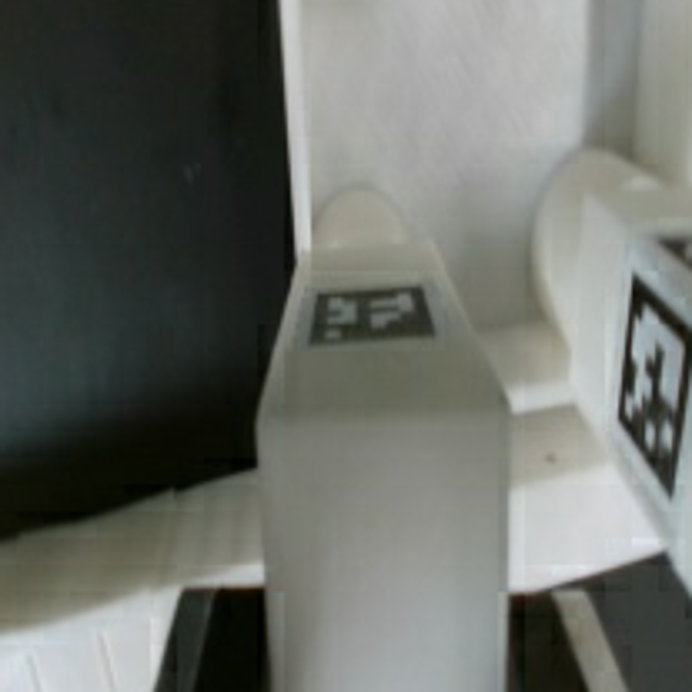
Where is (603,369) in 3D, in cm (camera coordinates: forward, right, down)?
(12.8, 6.2, 0.3)

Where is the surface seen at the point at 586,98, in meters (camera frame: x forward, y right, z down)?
(0.154, 0.070, -0.040)

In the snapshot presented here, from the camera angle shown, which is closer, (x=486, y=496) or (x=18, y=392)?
(x=486, y=496)

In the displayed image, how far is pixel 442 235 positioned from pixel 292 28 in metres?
0.06

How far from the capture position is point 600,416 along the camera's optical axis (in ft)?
0.43

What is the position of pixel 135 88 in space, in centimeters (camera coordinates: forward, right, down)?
(14.6, -5.8, -4.0)

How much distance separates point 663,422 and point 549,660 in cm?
5.1

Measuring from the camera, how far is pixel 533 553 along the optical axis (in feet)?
0.50

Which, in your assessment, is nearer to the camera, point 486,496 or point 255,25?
point 486,496

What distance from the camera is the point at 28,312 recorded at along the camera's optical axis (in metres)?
0.16

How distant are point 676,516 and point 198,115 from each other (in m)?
0.13

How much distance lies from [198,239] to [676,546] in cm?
12.6

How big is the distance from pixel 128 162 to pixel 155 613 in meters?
0.07

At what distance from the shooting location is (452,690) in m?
0.07

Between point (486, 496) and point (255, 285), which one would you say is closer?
point (486, 496)

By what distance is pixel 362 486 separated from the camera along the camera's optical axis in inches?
2.55

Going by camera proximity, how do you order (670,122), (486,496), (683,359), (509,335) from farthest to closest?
(509,335)
(670,122)
(683,359)
(486,496)

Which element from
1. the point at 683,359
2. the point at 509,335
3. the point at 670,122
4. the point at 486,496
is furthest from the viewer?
the point at 509,335

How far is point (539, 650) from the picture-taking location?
74 millimetres

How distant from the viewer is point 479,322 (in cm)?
16.6

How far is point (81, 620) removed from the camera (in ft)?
0.48

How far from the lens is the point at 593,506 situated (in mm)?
152

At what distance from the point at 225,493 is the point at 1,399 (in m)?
0.07
